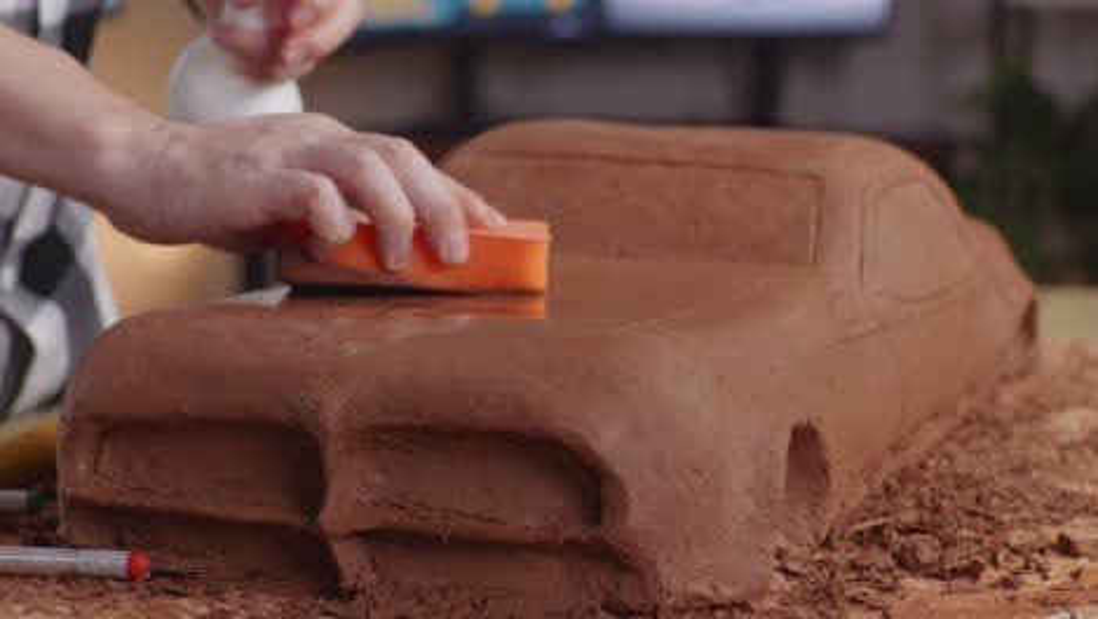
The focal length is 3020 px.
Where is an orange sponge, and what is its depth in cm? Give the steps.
Pixel: (425, 270)
Edges: (278, 268), (547, 259)
Span in the image = √((547 − 278)² + (268 − 259)²) = 269 px
True span ≈ 11.0 cm
Depth = focal length × true span / span in the image = 3020 × 11.0 / 269 = 123.5 cm
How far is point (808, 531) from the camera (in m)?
1.249
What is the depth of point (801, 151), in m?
1.452
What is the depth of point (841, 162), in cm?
143.5
